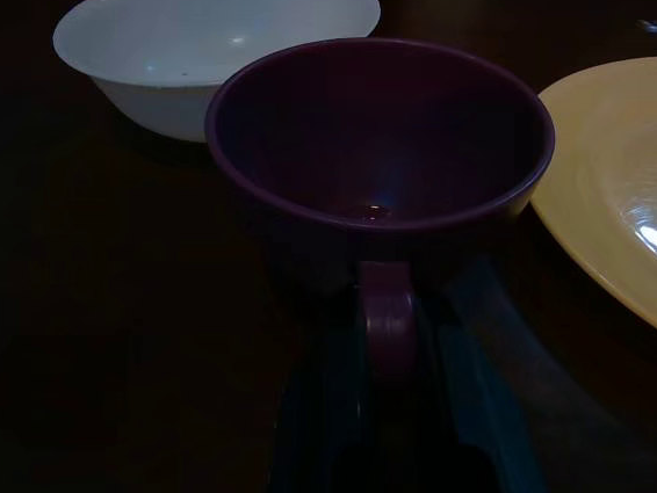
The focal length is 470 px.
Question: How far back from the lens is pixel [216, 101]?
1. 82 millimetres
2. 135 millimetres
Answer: 2.

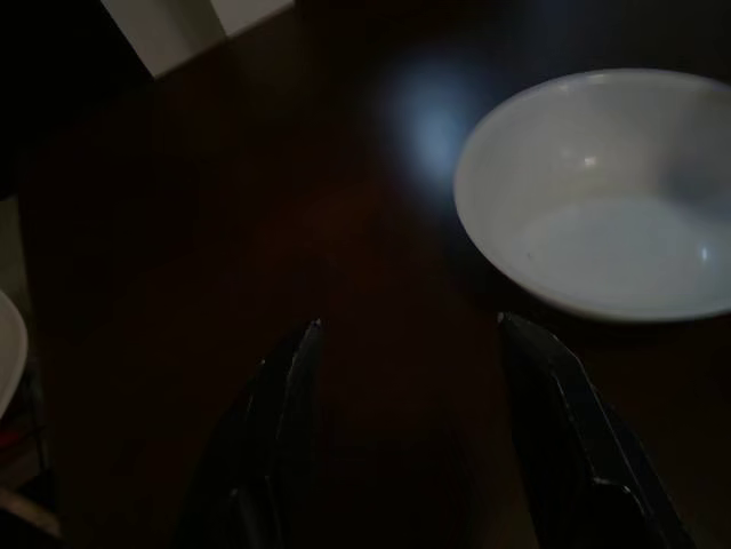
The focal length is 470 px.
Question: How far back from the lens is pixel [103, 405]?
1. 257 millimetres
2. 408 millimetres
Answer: 1.

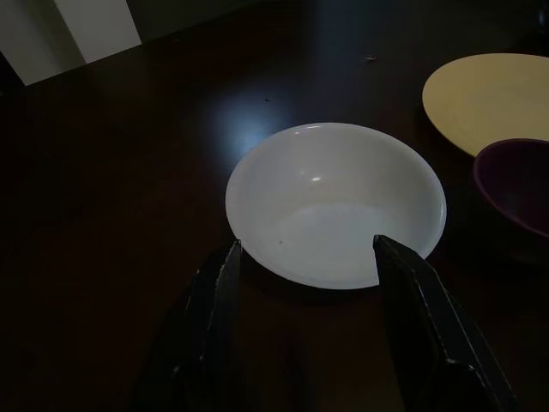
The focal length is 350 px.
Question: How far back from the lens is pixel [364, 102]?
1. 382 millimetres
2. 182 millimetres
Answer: 1.

